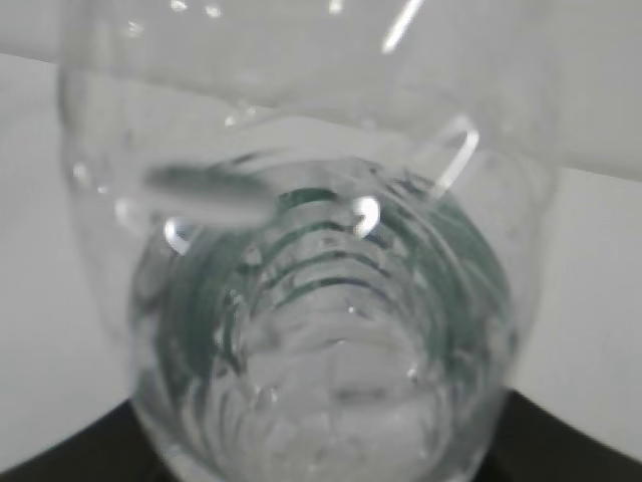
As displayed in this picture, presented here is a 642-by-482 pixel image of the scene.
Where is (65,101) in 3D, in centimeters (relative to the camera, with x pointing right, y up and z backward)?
(-23.0, 10.7, -44.2)

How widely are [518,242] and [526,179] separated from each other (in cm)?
9.4

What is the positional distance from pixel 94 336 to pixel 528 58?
38.8 cm

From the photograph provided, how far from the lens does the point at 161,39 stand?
47.7 cm

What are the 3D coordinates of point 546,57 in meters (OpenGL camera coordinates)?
(0.187, 0.138, -0.416)

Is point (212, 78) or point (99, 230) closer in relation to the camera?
point (99, 230)

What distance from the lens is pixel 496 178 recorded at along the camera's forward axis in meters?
0.404

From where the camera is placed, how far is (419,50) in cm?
43.6

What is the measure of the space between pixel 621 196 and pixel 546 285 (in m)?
0.154

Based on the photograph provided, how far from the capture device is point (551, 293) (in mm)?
298

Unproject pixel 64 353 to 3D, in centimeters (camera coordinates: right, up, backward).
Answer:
(-12.1, -6.1, -23.2)

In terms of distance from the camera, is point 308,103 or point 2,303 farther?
point 308,103

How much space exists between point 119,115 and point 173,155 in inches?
3.32

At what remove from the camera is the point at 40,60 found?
0.522 metres

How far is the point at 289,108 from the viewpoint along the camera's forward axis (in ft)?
1.559

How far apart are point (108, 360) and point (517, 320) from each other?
0.706ft

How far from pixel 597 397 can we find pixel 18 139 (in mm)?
424

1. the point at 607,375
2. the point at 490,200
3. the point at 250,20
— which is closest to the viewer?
the point at 607,375

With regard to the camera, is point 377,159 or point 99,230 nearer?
point 99,230

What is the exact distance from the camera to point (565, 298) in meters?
0.295

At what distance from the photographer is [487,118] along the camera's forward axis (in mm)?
454

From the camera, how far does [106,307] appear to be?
262 millimetres

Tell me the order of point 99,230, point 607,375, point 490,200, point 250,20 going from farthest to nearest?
point 250,20, point 490,200, point 99,230, point 607,375
